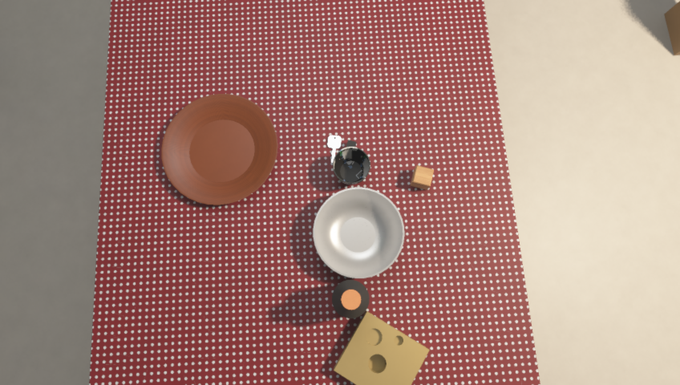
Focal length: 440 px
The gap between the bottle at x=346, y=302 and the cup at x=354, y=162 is 17.0 centimeters.
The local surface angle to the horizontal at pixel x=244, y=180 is 21°.
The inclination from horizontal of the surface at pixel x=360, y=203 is 42°.
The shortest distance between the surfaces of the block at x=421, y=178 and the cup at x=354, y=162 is 8.2 centimeters.
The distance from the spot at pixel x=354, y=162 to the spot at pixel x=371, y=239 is 15.1 centimeters.
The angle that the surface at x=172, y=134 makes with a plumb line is 69°.
